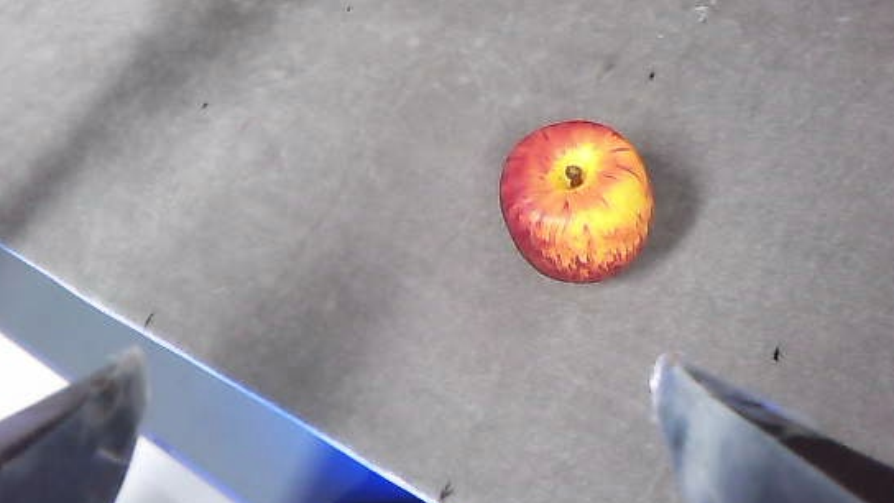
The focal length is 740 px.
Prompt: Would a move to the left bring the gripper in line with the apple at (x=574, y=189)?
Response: no

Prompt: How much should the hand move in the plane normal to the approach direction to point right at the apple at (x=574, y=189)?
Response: right 3.0 in, then down 1.2 in

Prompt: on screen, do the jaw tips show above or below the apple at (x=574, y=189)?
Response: below

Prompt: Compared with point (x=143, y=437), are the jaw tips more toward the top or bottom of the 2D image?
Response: top

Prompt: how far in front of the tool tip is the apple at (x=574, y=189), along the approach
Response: about 7.9 in

